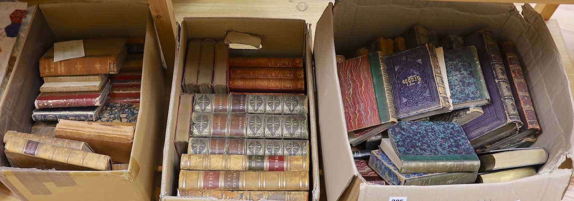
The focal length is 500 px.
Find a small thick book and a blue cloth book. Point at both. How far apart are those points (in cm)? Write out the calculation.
Small thick book: at (244, 180), depth ≈ 88.7 cm
Blue cloth book: at (414, 177), depth ≈ 82.0 cm
Gap in the image plane ≈ 28.7 cm
Depth gap = 88.7 − 82.0 = 6.7 cm
Straight-line distance = √(gap in the image plane² + depth gap²) = √(28.7² + 6.7²) = 29.5 cm
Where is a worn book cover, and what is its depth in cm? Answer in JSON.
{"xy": [248, 146], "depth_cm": 92.8}
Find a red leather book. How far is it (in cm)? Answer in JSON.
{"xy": [72, 99], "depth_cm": 97.4}
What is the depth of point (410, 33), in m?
1.019
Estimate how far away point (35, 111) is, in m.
0.980
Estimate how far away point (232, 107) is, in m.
0.965
